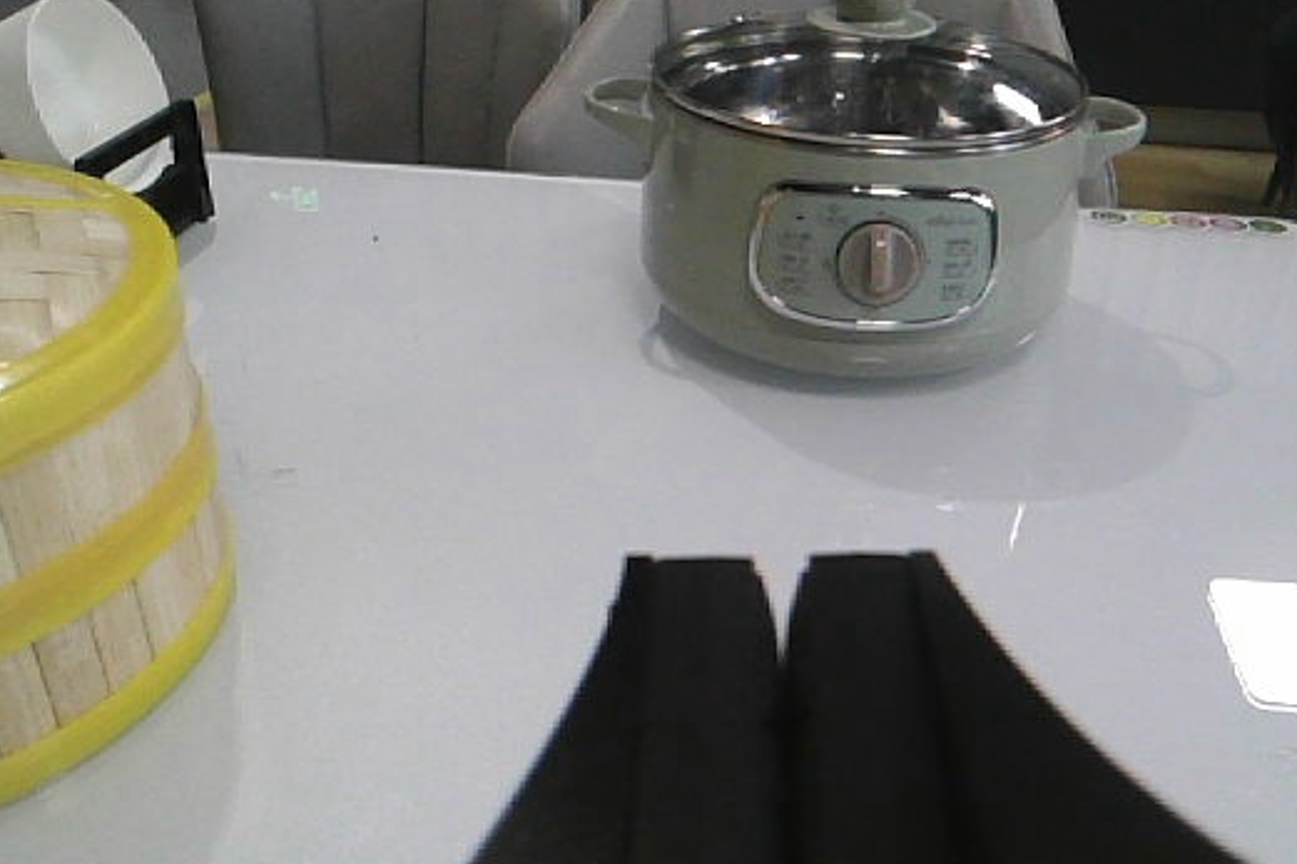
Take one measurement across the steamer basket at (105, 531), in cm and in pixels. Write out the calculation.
True size: about 20.1 cm
Edge pixels: (107, 185), (107, 745)
Apparent size = 745 - 185 = 560 px
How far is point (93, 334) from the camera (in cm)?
38.1
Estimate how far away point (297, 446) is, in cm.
57.8
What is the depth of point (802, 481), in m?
0.573
